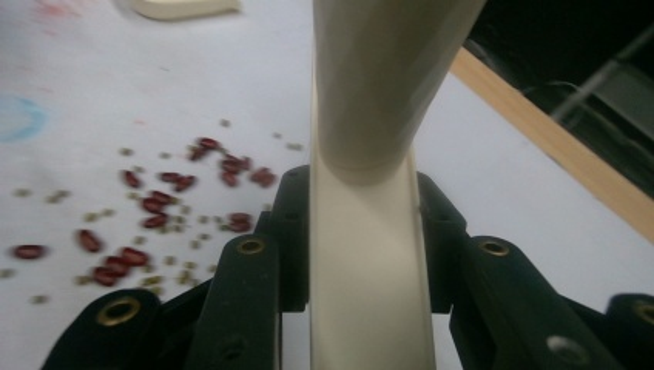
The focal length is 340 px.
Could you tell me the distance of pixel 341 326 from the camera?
0.070 meters

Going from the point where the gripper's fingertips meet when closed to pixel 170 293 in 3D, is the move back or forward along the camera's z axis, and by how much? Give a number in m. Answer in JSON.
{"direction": "forward", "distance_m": 0.076}

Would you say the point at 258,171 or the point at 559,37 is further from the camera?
the point at 559,37

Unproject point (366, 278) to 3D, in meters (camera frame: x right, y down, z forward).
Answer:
(0.009, 0.021, 0.076)

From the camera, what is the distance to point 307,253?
0.081 meters

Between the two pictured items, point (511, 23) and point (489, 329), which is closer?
point (489, 329)

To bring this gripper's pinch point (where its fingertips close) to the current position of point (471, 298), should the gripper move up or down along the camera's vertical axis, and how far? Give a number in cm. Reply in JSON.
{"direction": "down", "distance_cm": 1.7}

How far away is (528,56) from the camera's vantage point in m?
1.550

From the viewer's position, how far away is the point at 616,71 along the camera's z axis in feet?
4.190

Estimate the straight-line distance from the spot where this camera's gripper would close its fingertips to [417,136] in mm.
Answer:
217

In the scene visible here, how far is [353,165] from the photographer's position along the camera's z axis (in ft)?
0.297

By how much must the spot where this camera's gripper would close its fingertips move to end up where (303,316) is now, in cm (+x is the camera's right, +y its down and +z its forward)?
(-2.3, 7.2, 8.6)

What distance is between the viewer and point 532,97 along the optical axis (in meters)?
1.572

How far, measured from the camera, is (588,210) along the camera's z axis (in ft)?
1.008

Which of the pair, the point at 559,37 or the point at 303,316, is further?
the point at 559,37

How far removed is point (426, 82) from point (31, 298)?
21.8 cm

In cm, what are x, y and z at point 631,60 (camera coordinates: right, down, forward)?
(112.3, -45.6, 122.8)

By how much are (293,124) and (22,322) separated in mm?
208

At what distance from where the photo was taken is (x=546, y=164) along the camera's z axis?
0.330 metres

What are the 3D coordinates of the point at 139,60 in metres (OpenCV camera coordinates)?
(-0.159, -0.105, 0.283)

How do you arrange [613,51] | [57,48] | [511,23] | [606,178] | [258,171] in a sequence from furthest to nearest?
[511,23]
[613,51]
[606,178]
[57,48]
[258,171]

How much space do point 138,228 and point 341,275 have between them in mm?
175

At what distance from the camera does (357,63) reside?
6.4 centimetres

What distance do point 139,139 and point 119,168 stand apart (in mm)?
27

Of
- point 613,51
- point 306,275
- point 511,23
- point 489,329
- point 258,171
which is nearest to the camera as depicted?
point 489,329

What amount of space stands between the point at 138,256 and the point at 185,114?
11.7 cm

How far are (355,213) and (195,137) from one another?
201mm
